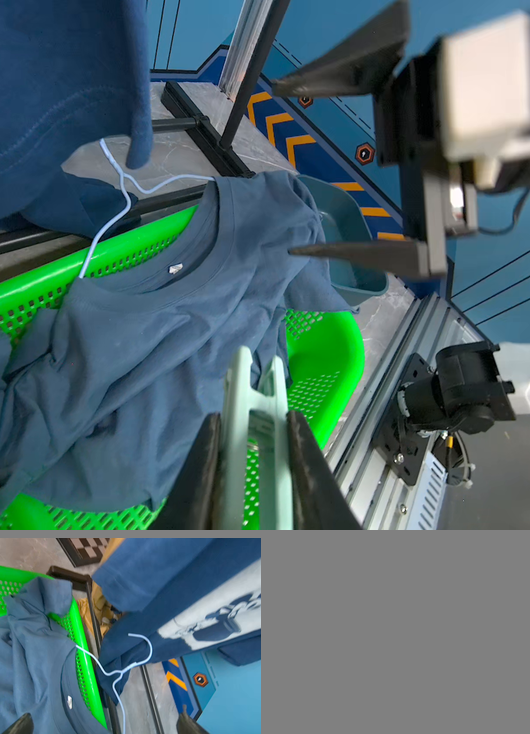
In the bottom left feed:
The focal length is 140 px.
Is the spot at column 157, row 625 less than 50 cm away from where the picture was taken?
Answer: Yes
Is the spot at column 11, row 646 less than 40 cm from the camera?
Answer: Yes
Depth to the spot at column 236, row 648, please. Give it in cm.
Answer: Depth: 39.4 cm.
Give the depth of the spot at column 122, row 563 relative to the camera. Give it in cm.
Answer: The depth is 14.8 cm.
